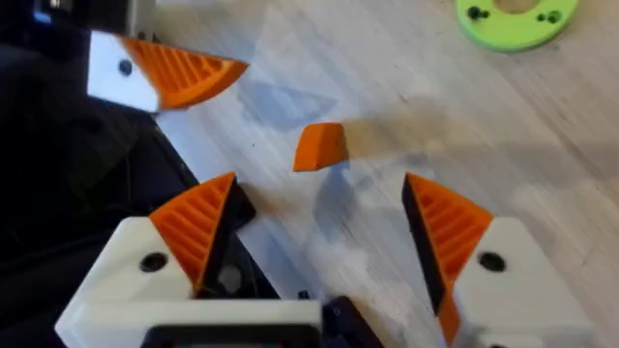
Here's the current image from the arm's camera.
The distance from the camera to the surface at (199, 156) is 16 inches.
The distance from the camera to the surface at (107, 117) comes out to 62 inches.
Of the surface at (256, 140) and the surface at (393, 98), the more remote from the camera is the surface at (256, 140).
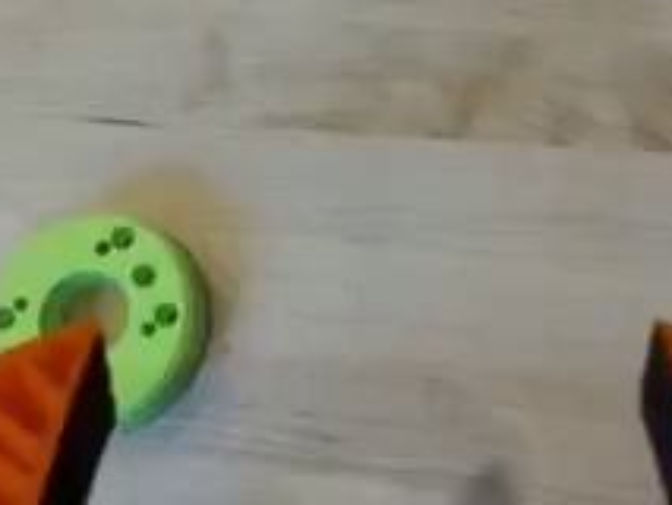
The distance from the camera to the surface at (219, 89) is 19 inches.
The distance from the camera to the surface at (70, 301) comes out to 18 inches.
